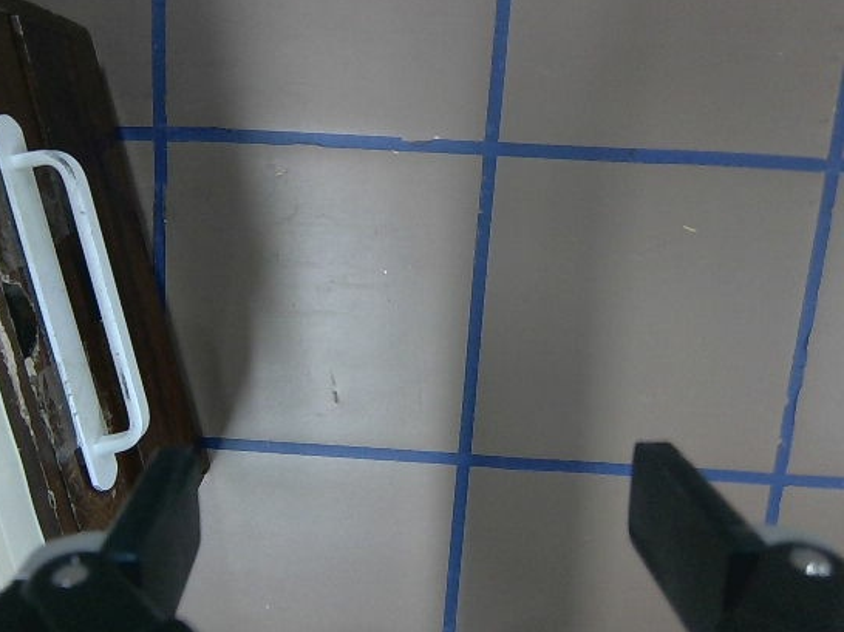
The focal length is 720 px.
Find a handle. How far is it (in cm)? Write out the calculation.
Pixel: (17, 163)
Endpoints: (36, 149), (121, 450)
Apparent size = √((121 - 36)² + (450 - 149)²) = 313 px
Actual size ≈ 16.4 cm
Distance = focal length · actual size / apparent size = 720 · 16.4 / 313 = 37.7 cm
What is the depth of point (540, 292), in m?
0.528
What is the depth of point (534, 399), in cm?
54.5
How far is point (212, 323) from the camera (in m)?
0.542
